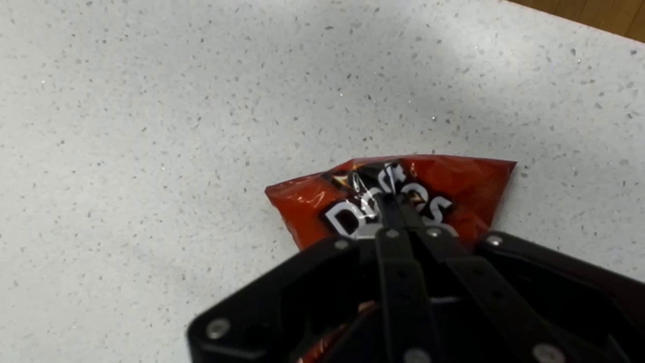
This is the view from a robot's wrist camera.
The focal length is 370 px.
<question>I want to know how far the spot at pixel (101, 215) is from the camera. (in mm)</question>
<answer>250 mm</answer>
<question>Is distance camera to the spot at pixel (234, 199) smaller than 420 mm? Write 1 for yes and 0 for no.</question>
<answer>1</answer>
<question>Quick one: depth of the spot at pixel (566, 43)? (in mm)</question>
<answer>190 mm</answer>
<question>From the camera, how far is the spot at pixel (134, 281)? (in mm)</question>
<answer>253 mm</answer>
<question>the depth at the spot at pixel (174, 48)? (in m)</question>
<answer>0.226 m</answer>
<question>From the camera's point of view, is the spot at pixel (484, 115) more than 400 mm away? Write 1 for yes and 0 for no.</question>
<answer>0</answer>
